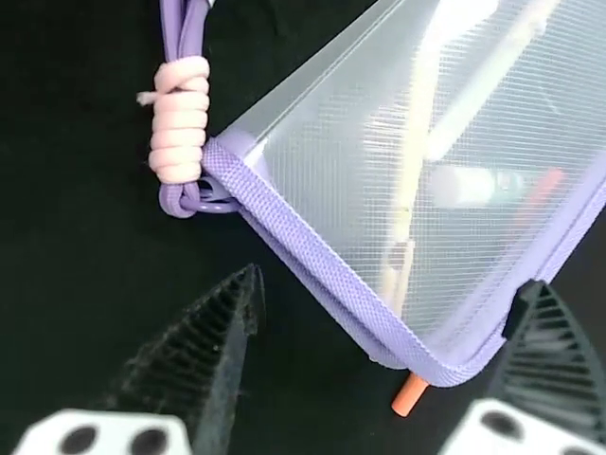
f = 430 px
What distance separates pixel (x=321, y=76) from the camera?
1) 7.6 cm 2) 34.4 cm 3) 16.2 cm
3
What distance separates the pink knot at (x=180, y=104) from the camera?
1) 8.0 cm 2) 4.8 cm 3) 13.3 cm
3
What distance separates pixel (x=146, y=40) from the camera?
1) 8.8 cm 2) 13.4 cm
2
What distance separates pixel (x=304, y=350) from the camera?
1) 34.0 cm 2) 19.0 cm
2
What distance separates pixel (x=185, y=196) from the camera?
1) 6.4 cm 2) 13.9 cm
2
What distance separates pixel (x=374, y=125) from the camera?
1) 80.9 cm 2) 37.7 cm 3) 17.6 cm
3
